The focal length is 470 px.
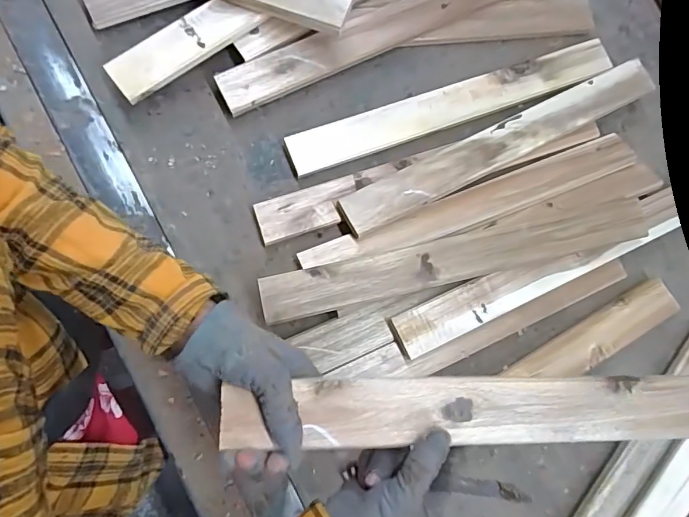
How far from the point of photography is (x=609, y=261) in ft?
1.904

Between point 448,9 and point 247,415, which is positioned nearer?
point 247,415

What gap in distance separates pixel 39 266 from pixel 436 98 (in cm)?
48.0

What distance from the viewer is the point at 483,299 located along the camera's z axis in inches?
21.23

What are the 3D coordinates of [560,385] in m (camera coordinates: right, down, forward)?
(0.174, 0.102, 0.377)

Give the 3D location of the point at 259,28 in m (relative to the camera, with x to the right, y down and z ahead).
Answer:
(-0.101, -0.273, 0.555)

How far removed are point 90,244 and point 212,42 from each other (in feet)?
1.061

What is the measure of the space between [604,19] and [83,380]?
2.578 feet

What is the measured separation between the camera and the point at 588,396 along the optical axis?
37.8 centimetres

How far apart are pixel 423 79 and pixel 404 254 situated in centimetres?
24.9

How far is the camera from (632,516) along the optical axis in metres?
0.524

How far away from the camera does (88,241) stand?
31.7cm

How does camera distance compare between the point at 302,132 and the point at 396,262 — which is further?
the point at 302,132

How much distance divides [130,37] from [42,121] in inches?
5.58

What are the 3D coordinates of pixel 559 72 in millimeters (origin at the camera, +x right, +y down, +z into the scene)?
(291, -250, 630)

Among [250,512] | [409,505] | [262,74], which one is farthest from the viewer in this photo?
[262,74]

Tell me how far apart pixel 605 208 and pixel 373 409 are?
1.362 feet

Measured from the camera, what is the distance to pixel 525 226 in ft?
1.793

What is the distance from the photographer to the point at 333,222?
551 millimetres

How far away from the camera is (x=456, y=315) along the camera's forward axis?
1.741ft

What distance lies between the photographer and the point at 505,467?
0.549 m

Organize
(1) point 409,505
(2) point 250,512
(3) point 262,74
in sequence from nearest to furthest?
(1) point 409,505
(2) point 250,512
(3) point 262,74

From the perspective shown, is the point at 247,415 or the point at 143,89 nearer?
the point at 247,415
